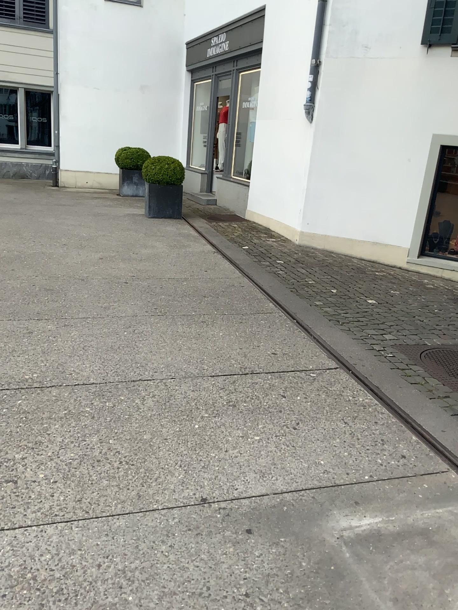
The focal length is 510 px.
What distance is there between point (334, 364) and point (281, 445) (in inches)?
43.4

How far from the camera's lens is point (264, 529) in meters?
1.92

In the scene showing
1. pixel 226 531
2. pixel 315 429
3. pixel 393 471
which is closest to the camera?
pixel 226 531

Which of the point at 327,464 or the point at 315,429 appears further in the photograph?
the point at 315,429

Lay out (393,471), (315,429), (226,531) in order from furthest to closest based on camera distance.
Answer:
(315,429) > (393,471) > (226,531)

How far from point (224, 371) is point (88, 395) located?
85 centimetres

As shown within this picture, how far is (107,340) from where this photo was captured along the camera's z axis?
354cm

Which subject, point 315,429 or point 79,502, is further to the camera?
point 315,429

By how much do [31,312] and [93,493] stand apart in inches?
87.9

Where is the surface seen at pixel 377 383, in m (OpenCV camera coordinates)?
(0.93, 0.53, 3.16)

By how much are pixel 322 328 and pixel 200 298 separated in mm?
1172

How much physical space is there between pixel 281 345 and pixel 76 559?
7.22ft

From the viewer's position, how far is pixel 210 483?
215 cm

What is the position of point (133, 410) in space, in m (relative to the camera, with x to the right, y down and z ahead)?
(-0.50, 0.59, 2.69)

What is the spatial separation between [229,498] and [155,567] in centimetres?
44

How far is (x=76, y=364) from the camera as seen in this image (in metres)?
3.16

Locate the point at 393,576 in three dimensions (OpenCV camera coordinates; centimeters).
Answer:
(57, 96, 174)

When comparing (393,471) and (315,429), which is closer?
(393,471)

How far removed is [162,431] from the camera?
251cm

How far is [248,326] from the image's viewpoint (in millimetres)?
3975

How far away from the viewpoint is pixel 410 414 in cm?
281

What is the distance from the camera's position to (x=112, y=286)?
471 centimetres

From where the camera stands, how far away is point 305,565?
1.77 metres
